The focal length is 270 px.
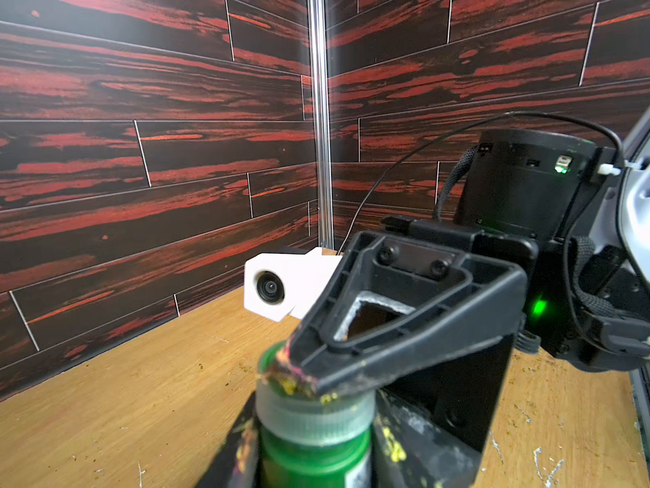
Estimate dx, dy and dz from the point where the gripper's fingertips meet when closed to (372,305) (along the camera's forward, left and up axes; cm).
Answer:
(1.9, -2.4, 2.8)

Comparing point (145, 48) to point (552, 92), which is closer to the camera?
point (145, 48)

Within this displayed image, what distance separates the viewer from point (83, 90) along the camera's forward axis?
1.312 ft

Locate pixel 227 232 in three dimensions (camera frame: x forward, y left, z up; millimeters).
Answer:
(658, 240, 25)

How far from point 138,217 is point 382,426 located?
56.5cm

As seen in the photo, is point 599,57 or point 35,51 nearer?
point 35,51

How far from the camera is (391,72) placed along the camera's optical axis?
683 mm

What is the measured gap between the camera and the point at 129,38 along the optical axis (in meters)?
0.434

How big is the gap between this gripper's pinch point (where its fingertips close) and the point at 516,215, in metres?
0.135

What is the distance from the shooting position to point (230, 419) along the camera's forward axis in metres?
0.351

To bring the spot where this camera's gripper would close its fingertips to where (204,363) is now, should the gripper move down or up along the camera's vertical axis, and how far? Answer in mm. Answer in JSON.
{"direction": "down", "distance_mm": 137}

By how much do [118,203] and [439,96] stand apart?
27.13 inches

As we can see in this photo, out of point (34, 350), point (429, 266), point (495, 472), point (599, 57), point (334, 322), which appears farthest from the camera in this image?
point (599, 57)

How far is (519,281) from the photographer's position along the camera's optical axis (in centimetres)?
10.0

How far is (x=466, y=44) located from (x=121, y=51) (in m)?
0.641

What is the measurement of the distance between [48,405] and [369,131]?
829 mm

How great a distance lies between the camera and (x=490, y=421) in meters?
0.118

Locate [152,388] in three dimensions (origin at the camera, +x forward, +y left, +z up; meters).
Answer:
(0.400, 0.264, -0.206)

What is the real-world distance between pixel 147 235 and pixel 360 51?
660 millimetres

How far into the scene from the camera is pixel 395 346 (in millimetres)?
78

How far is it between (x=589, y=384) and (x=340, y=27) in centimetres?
85.7

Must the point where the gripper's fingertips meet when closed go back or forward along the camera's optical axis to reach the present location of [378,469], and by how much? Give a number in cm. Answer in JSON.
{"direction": "back", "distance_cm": 2.4}

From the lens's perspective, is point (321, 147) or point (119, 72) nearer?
point (119, 72)

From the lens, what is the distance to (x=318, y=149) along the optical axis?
855 mm

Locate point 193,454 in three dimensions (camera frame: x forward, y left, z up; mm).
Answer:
(311, 156, -232)

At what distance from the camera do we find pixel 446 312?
0.297 feet

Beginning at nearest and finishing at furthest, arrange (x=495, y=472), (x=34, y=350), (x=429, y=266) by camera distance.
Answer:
(x=429, y=266) < (x=495, y=472) < (x=34, y=350)
